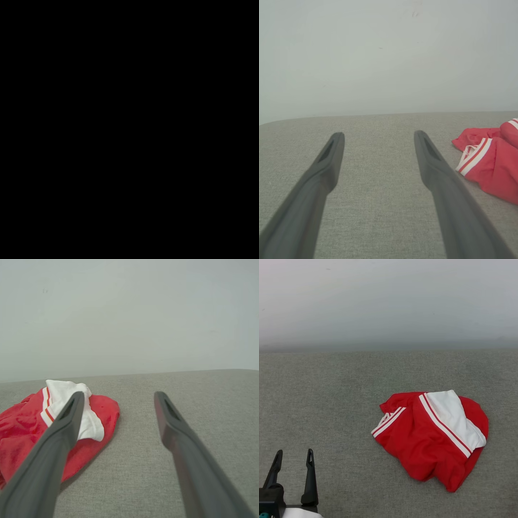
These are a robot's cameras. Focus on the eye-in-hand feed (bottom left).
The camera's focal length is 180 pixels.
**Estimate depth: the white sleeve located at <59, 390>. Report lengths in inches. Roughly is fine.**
12in

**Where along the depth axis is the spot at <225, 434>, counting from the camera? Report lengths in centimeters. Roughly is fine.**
28cm

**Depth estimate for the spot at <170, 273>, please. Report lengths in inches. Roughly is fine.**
21in

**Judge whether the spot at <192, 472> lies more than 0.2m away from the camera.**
nope

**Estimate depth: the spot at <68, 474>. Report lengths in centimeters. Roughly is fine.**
21cm

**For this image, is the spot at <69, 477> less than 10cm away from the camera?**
nope

